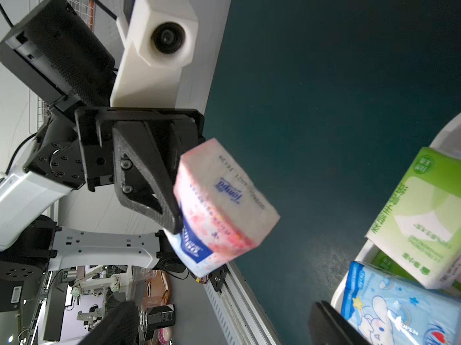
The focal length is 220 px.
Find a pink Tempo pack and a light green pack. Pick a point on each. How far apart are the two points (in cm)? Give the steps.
Pink Tempo pack: at (212, 232), depth ≈ 10.1 cm
Light green pack: at (452, 202), depth ≈ 13.7 cm
Gap in the image plane ≈ 15.0 cm
Depth gap = 13.7 - 10.1 = 3.6 cm
Distance = √(gap in the image plane² + depth gap²) = √(15.0² + 3.6²) = 15.4 cm
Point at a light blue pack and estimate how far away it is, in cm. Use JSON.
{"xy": [417, 324], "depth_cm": 14.6}
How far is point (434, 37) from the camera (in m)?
0.227
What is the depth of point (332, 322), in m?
0.079
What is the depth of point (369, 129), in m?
0.272
